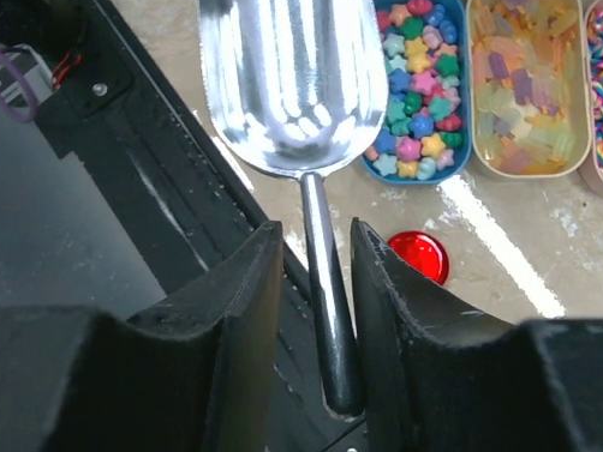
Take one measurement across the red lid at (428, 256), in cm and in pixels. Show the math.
Physical span: about 5.8 cm
Opposite edges: (396, 234), (448, 269)
Span in the image = sqrt((448 - 396)^2 + (269 - 234)^2) = 63 px
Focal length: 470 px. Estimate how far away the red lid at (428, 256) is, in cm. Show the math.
Distance = focal length * physical span / span in the image = 470 * 5.8 / 63 = 43.3 cm
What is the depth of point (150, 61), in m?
0.509
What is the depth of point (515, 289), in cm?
44.1
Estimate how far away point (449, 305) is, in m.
0.089
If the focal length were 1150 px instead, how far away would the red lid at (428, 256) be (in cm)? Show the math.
Distance = focal length * physical span / span in the image = 1150 * 5.8 / 63 = 105.9 cm
